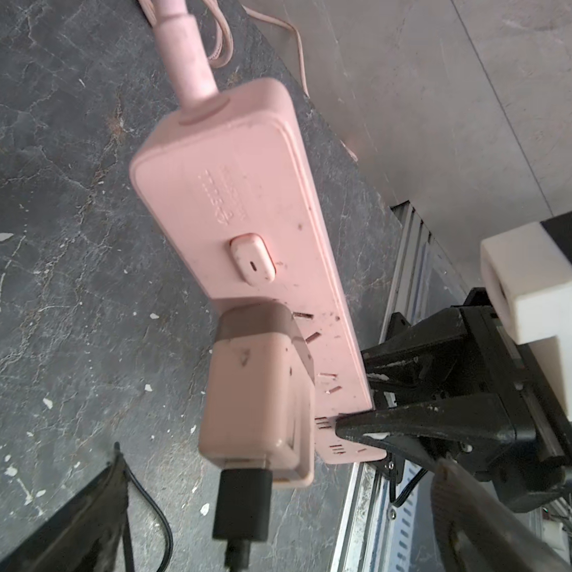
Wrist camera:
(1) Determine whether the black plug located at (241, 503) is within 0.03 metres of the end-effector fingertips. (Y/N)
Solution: Y
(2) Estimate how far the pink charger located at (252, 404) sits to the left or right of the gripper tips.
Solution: Left 0.007 metres
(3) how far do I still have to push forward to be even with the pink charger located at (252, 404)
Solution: 0.006 metres
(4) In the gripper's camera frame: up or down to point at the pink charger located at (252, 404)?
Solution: Up
